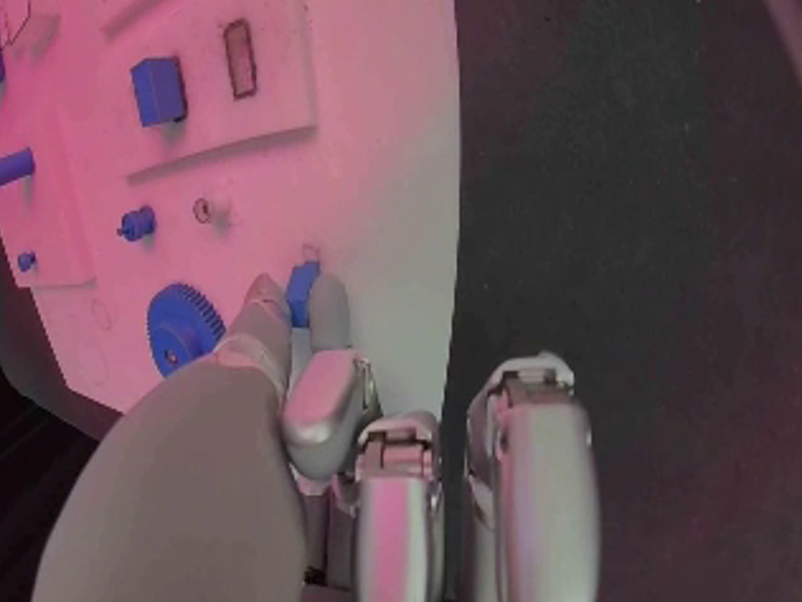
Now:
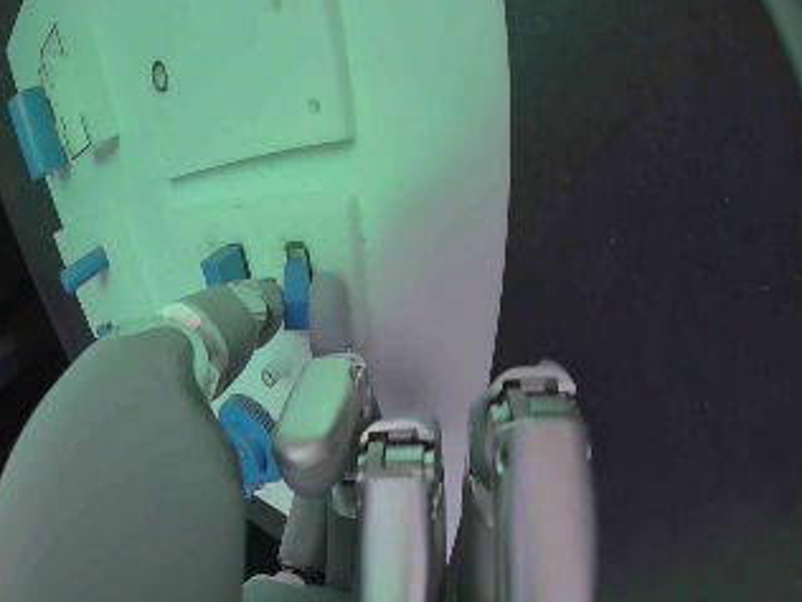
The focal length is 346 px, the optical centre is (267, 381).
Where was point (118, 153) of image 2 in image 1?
[57, 35]
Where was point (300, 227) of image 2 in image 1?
[240, 6]
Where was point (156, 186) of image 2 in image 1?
[91, 50]
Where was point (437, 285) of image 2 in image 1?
[390, 31]
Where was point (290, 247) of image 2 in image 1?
[229, 28]
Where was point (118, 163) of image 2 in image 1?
[55, 46]
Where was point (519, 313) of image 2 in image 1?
[481, 43]
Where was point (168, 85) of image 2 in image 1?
out of view
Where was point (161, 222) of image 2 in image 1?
[93, 90]
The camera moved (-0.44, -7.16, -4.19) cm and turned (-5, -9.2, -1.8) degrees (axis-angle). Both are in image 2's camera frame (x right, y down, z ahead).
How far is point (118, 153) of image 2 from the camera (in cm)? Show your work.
Same point in image 1: (57, 35)
Lens distortion: too large to triangulate
Estimated depth ~ 19.4 cm
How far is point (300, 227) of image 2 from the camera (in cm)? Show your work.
Same point in image 1: (240, 6)
Lens distortion: too large to triangulate
Estimated depth ~ 13.1 cm
